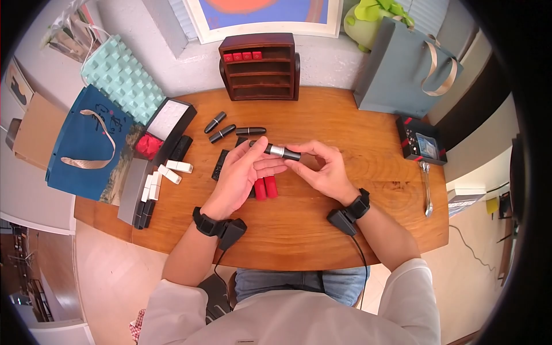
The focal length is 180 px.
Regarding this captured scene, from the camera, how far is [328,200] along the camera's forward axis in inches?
14.62

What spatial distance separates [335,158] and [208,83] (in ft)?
1.456

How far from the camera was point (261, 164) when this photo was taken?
1.137 feet

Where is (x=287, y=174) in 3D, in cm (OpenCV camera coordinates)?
(7.1, -0.9, 38.6)

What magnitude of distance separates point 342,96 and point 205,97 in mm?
418

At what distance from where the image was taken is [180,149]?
43.1cm

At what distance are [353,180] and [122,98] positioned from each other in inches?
25.02

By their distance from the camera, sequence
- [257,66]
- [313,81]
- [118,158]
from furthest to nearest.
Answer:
[313,81]
[118,158]
[257,66]

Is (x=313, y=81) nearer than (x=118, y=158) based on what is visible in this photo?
No

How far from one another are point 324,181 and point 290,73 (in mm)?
255

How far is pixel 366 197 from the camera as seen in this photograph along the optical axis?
295 millimetres

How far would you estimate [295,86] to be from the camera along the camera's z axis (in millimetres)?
390

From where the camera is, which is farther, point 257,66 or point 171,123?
point 171,123

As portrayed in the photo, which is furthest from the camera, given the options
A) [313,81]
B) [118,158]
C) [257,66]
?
[313,81]

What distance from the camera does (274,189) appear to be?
0.380 m

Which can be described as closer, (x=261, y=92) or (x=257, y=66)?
(x=257, y=66)

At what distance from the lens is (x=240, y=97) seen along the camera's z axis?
1.458ft

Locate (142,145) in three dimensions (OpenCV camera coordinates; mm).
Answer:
(-330, -100, 436)

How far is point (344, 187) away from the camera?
0.993 feet

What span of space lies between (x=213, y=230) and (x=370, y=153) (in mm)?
413

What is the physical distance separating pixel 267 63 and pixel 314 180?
0.892 ft

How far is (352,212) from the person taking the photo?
308 millimetres

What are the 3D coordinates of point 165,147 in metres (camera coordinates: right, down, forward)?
(-0.240, -0.085, 0.423)
